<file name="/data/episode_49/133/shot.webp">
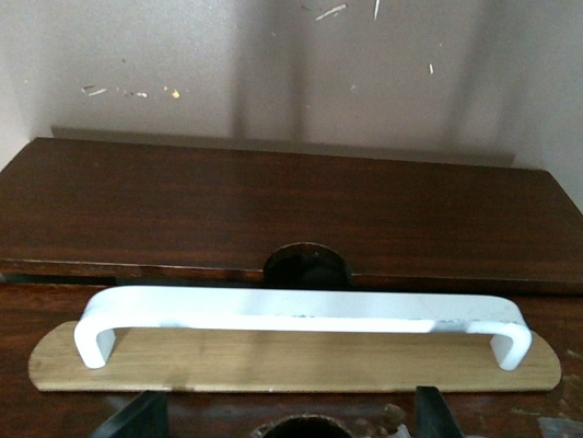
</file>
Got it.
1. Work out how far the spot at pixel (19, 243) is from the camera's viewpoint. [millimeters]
~195 millimetres
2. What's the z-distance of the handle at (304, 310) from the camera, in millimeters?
~143 millimetres
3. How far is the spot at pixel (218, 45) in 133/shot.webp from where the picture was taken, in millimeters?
~236 millimetres
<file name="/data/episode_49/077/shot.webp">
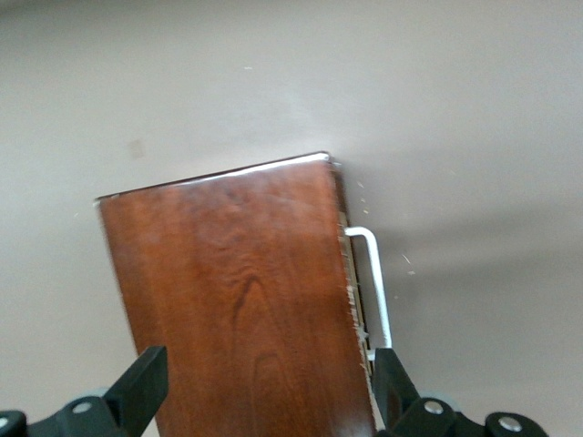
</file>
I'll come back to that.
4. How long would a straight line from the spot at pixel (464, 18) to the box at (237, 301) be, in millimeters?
~497 millimetres
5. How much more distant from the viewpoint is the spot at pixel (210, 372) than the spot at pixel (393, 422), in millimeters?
~279 millimetres
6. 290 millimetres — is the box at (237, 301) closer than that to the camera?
No
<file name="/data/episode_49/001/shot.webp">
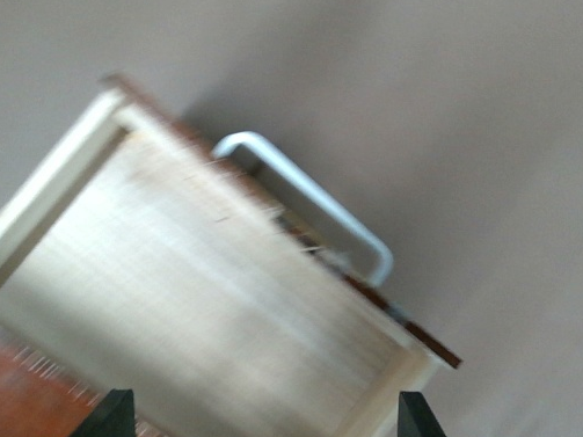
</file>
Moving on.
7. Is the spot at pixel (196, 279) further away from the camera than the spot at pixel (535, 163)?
No
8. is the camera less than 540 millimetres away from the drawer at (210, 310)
Yes
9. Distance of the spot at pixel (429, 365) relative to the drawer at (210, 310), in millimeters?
~181 millimetres
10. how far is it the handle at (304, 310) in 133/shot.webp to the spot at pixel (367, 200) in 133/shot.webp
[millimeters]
~106 millimetres
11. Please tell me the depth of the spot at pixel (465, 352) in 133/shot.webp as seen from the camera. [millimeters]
~164 millimetres
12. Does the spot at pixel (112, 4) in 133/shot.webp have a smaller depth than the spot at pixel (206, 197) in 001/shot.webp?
Yes
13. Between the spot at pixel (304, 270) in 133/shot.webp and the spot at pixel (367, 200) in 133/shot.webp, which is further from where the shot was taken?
The spot at pixel (367, 200) in 133/shot.webp
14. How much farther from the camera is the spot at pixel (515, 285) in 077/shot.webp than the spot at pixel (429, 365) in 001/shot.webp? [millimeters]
196 millimetres
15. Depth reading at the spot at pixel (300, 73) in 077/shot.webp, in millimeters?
~535 millimetres
